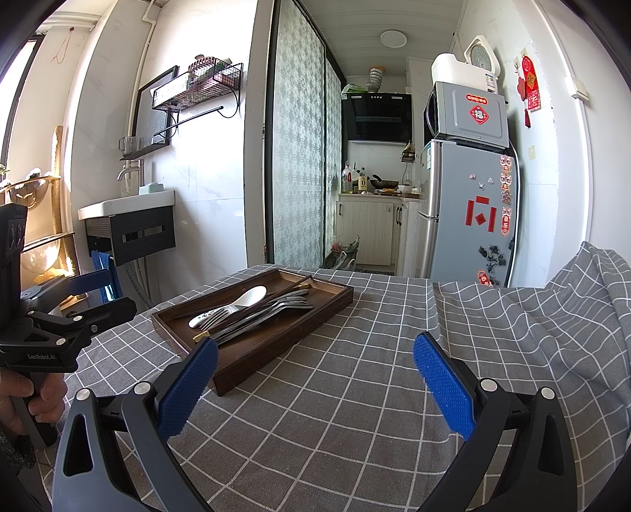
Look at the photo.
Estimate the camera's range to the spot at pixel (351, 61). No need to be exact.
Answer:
I'd say 1912 mm.
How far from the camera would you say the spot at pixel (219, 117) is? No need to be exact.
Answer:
It's about 738 mm away.
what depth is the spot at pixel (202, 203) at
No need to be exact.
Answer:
Estimated at 853 mm.
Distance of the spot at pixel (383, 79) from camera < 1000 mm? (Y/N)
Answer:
N
